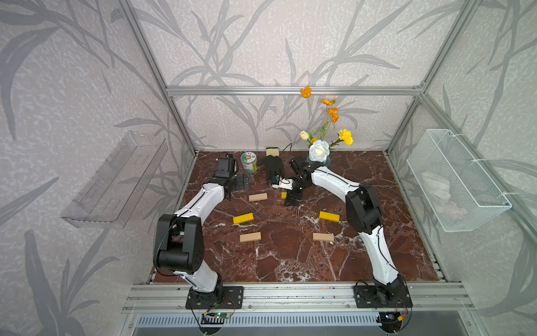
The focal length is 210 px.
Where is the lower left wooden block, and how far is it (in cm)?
(255, 236), 89.5 cm
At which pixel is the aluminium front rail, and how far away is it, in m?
(140, 298), 0.767 m
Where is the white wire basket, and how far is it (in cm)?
(449, 182), 78.5 cm
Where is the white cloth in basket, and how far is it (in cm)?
(438, 188), 77.4 cm
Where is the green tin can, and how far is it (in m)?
(249, 159), 1.084 m
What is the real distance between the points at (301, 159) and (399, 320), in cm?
66.4
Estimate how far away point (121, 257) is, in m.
0.73
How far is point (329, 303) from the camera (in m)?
0.74
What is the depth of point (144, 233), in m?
0.85
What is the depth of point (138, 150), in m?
0.82
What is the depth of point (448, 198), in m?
0.75
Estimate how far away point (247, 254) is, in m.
0.86
